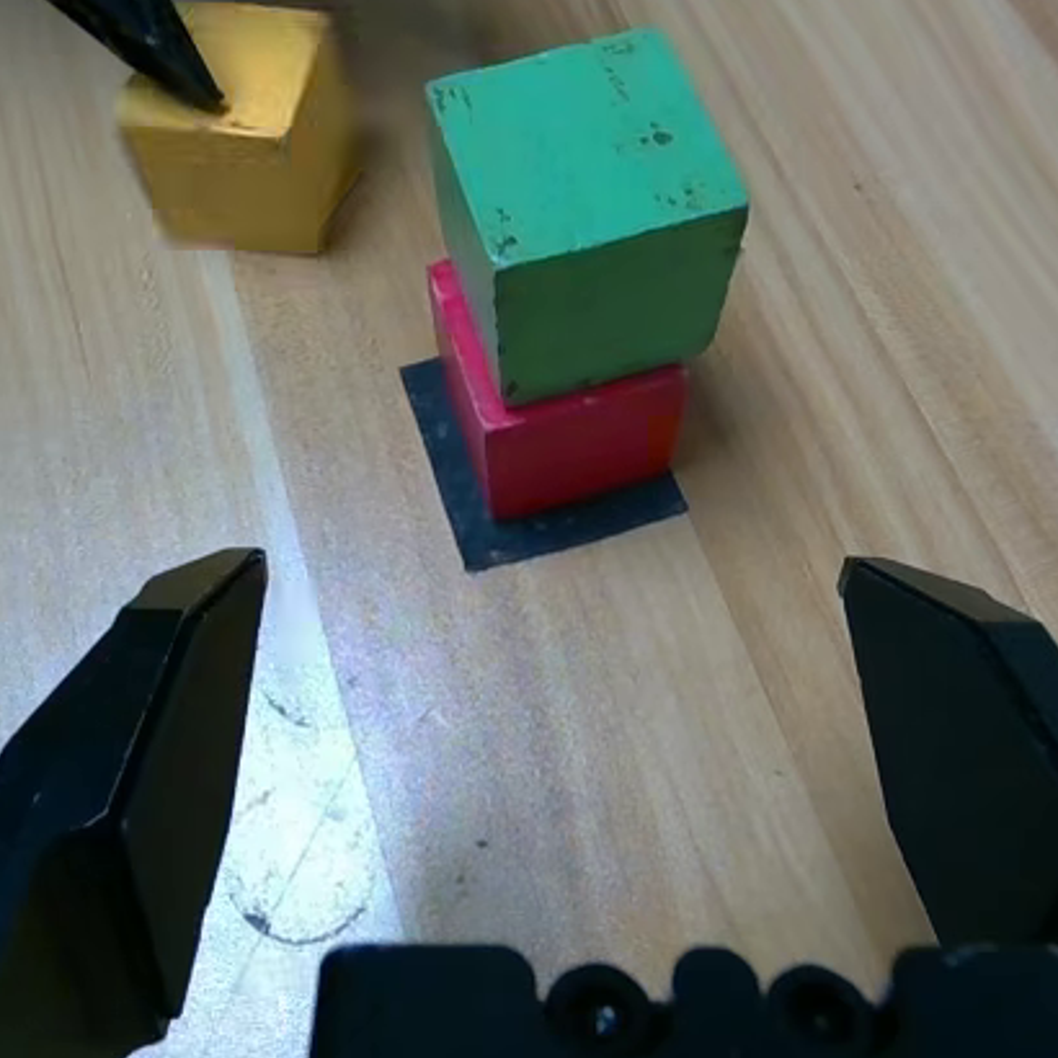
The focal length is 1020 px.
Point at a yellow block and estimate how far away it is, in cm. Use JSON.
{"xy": [251, 176], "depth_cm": 23.3}
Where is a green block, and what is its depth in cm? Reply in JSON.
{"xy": [589, 184], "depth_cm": 16.0}
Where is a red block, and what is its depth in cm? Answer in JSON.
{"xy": [561, 450], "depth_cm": 19.9}
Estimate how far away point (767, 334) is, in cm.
23.8
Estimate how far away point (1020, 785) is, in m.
0.09
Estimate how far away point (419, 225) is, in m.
0.26
